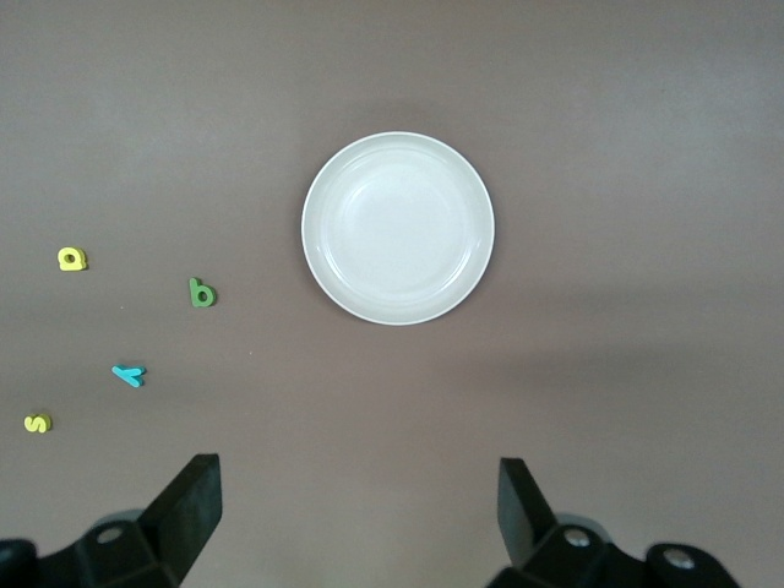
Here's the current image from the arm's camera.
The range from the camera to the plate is 506 millimeters.
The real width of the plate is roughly 198 millimeters.
